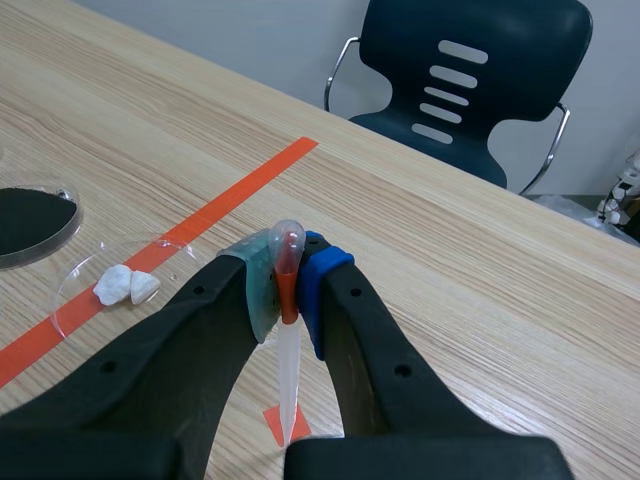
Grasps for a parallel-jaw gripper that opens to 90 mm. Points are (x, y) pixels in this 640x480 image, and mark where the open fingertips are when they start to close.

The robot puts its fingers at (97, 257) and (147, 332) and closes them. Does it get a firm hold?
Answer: Yes

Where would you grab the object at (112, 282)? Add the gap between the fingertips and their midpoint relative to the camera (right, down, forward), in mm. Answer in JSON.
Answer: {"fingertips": [[95, 269], [156, 314]], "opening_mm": 56, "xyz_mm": [-127, 34, 245]}

